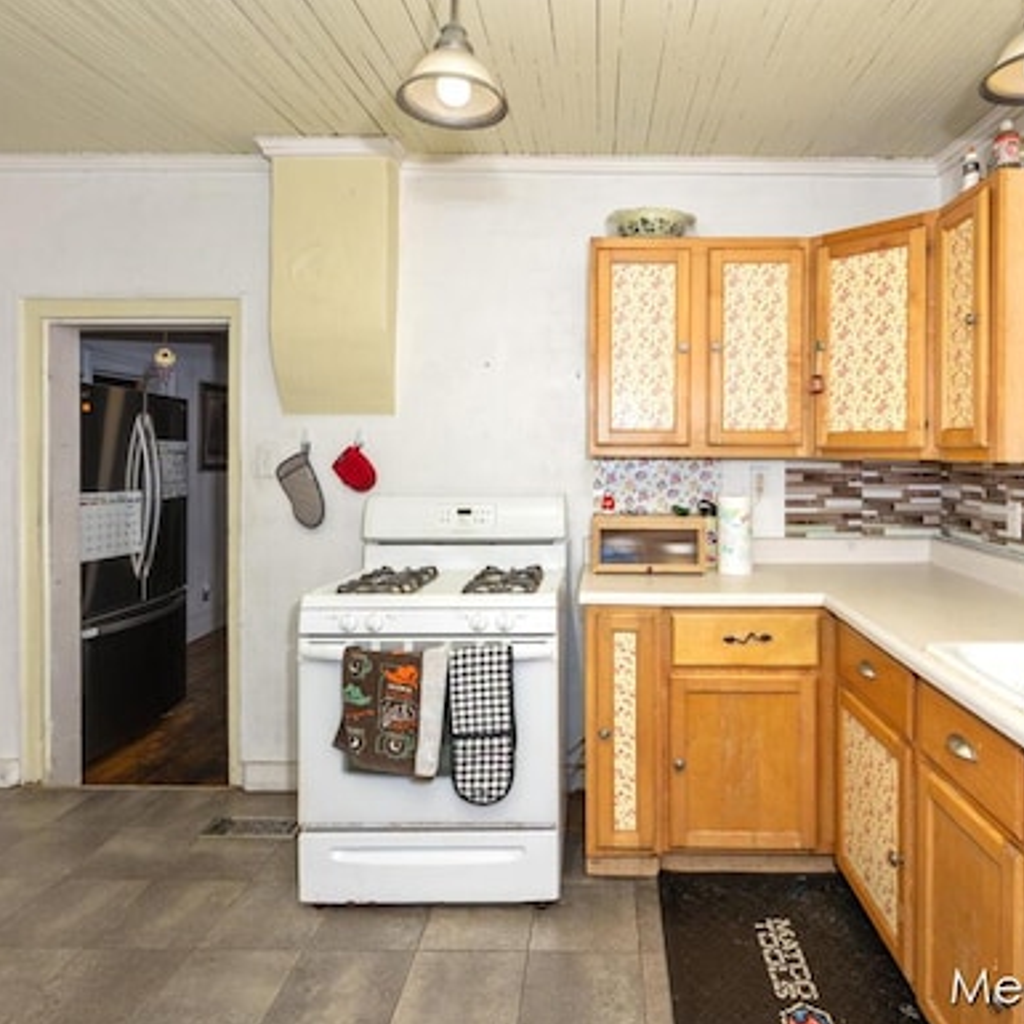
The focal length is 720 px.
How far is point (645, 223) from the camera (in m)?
2.619
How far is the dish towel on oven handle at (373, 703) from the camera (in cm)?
201.4
